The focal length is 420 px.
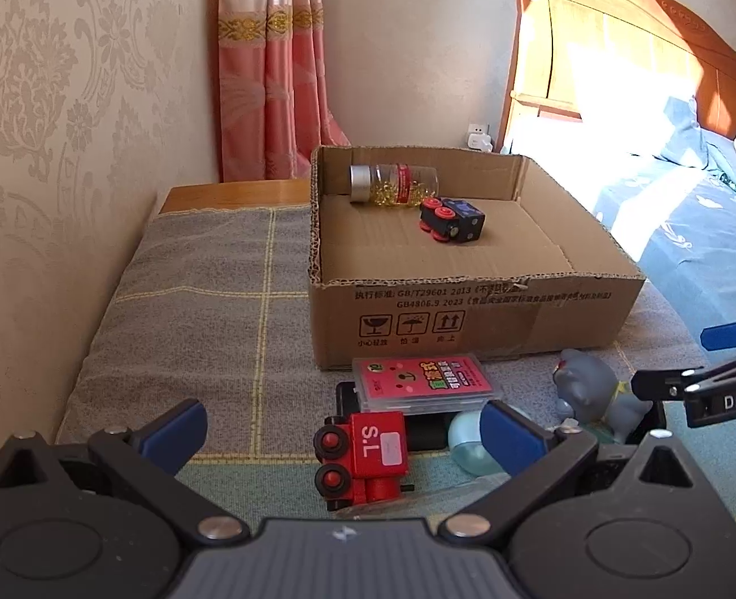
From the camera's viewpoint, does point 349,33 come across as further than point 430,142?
No

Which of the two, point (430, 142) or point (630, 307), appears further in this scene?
point (430, 142)

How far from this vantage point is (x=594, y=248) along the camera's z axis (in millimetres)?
341

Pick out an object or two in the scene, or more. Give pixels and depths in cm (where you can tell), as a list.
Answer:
- open cardboard box (473, 309): 26.8 cm
- wooden headboard (631, 48): 117.3 cm
- red toy train (369, 456): 21.1 cm
- pink card case (422, 385): 25.5 cm
- clear capsule bottle (394, 182)
- patterned wall (10, 94): 16.6 cm

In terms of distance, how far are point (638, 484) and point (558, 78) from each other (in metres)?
1.529

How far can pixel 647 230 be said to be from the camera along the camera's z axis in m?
0.766

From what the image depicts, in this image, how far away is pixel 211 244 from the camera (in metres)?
0.384

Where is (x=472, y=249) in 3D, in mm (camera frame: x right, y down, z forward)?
(99, -47, 388)

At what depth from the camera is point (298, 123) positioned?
1.045 metres

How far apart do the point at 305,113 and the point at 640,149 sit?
1150 mm

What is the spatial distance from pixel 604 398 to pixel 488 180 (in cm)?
31.4

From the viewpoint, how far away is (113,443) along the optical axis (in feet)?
0.254

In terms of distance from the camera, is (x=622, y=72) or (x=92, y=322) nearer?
(x=92, y=322)

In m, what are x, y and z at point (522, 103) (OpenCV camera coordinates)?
(0.535, -0.668, 1.262)

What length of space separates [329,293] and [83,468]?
0.592 feet

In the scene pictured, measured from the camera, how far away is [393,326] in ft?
0.880

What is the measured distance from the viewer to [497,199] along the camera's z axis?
1.621ft

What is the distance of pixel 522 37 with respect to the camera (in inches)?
44.77
